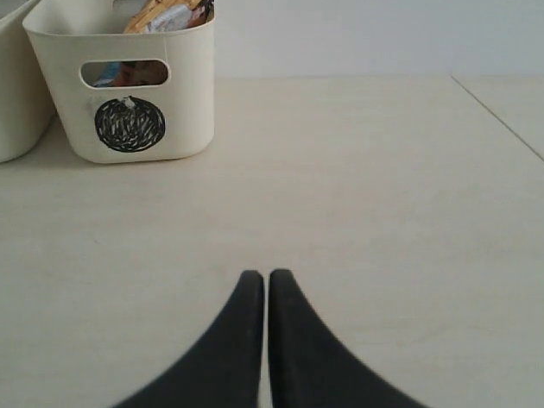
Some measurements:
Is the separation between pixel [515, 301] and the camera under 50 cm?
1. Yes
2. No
1
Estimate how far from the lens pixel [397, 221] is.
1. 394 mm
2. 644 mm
1
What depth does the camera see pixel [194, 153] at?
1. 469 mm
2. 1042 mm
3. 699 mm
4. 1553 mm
1
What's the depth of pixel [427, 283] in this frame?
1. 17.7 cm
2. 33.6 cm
2
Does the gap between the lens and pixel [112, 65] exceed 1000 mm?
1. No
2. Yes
1
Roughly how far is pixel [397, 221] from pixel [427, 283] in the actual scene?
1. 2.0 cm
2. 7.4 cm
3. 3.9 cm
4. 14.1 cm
2
